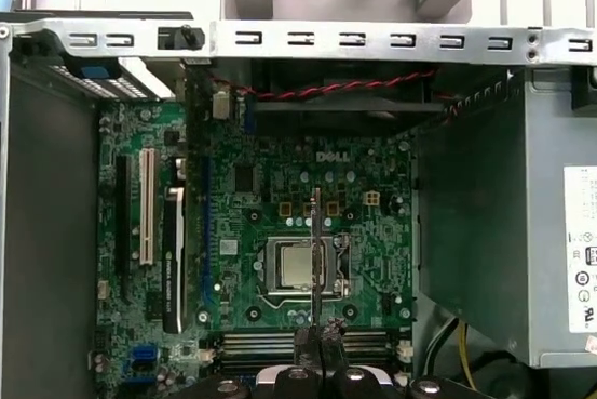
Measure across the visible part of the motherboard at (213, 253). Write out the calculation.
Physical size ≈ 24.3 cm
Endpoints: (99, 252), (411, 256)
Size in pixels = √((411 - 99)² + (256 - 252)²) = 312 px
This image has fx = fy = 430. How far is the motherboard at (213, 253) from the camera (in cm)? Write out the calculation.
Distance from the camera = focal length × physical size / size in pixels = 430 × 24.3 / 312 = 33.5 cm
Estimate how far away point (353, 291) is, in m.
0.336
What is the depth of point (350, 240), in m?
0.336
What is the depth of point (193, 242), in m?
0.279
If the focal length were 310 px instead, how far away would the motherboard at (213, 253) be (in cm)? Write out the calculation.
Distance from the camera = focal length × physical size / size in pixels = 310 × 24.3 / 312 = 24.1 cm
